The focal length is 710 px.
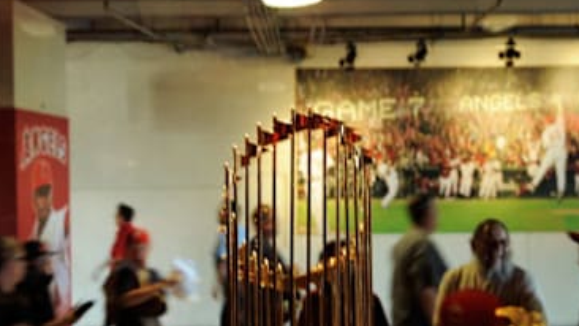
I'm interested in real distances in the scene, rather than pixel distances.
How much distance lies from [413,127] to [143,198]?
10.0 feet

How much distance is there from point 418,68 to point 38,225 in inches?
169

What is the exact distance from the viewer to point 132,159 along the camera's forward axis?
7.85 meters

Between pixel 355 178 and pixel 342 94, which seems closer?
pixel 355 178

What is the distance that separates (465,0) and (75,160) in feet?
14.4

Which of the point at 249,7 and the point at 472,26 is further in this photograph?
the point at 472,26

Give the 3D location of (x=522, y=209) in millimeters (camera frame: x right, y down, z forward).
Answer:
(2546, 512, 7721)

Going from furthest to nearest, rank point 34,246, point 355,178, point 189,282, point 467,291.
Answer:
point 189,282, point 34,246, point 467,291, point 355,178

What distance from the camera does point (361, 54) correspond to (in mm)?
7895

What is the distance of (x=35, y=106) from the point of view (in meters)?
5.64

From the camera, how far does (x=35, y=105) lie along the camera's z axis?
5.64 metres

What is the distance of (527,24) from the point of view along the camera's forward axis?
7602 mm

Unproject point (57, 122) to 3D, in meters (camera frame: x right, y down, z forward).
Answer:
(-1.92, -0.33, 6.02)

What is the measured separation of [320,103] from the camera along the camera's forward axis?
782 cm

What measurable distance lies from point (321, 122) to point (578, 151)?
690cm

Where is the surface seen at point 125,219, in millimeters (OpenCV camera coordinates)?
(-1362, 473, 5971)

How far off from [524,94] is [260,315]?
22.3ft

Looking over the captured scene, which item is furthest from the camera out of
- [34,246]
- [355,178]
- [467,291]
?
[34,246]

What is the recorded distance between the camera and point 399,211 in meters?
7.74

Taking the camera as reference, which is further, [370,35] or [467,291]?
[370,35]

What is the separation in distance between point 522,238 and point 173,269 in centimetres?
383

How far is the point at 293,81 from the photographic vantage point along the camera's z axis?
7855 mm

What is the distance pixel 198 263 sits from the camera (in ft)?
26.1
